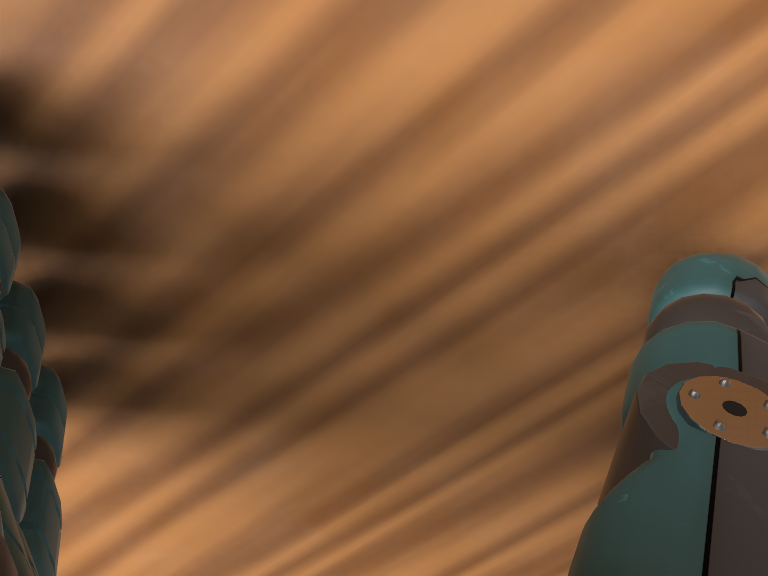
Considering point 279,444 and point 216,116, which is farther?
point 279,444

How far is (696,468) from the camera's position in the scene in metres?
0.10

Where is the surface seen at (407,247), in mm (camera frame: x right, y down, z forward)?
(7, -11, 182)

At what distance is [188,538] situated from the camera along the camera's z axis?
0.806 ft

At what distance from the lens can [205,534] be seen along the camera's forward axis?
0.24 meters

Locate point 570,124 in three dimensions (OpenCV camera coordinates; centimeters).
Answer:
(4.7, -4.1, 16.4)

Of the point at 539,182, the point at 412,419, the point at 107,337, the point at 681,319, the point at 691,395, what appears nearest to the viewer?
the point at 691,395

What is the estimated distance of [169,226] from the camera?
6.93 inches

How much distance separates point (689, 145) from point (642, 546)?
114mm

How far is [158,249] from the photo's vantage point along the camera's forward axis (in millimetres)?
180

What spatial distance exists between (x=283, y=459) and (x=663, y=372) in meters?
0.14

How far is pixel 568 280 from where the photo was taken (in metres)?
0.19

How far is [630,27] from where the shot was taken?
0.15 meters

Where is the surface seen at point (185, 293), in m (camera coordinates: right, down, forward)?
(-0.057, 0.002, 0.187)

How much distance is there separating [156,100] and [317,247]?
0.180ft

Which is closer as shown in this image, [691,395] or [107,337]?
[691,395]

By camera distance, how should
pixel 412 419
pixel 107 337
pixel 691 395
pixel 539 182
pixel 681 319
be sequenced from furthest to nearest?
pixel 412 419, pixel 107 337, pixel 539 182, pixel 681 319, pixel 691 395

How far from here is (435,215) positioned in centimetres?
17.7

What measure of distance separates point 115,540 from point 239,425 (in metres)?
0.08

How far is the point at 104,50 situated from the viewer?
5.96 inches

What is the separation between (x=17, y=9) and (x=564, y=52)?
0.12 meters

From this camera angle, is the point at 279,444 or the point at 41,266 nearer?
the point at 41,266

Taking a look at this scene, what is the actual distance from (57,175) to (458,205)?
4.09 inches
